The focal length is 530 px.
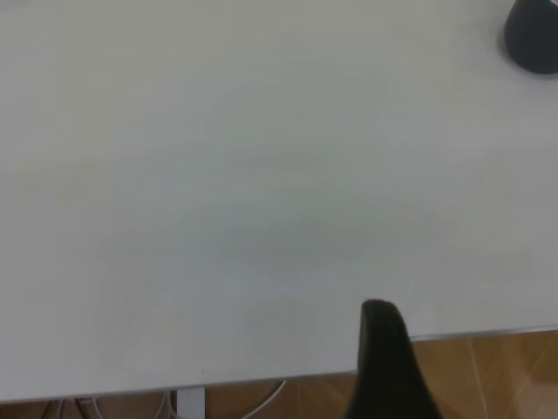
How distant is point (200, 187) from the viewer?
0.519 meters

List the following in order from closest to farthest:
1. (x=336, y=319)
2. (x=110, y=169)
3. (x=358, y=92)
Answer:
(x=336, y=319) < (x=110, y=169) < (x=358, y=92)

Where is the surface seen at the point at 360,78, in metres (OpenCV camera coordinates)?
(0.081, -0.148, 0.578)

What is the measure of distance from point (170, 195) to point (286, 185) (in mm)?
112

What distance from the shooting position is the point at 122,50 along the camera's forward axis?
0.600 m

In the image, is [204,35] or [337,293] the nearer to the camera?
[337,293]

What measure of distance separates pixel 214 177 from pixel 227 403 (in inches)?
36.13

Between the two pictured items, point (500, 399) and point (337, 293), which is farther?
point (500, 399)

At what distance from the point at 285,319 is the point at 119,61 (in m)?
0.345

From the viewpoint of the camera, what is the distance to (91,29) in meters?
0.615

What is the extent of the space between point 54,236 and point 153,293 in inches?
4.40

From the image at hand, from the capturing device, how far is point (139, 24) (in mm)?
618

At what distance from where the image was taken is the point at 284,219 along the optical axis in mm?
502

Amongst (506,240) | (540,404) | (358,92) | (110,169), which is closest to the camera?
(506,240)

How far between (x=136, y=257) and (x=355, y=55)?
1.053ft

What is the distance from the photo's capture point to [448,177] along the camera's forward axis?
51.9cm

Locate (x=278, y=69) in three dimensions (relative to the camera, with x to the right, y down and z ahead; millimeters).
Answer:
(-7, -160, 585)

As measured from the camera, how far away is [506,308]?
18.07 inches

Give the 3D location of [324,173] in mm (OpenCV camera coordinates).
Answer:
(39, -42, 524)

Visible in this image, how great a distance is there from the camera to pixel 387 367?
3.70 inches

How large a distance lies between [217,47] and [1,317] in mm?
351

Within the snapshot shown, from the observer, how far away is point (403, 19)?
0.615m

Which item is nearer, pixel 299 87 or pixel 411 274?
pixel 411 274
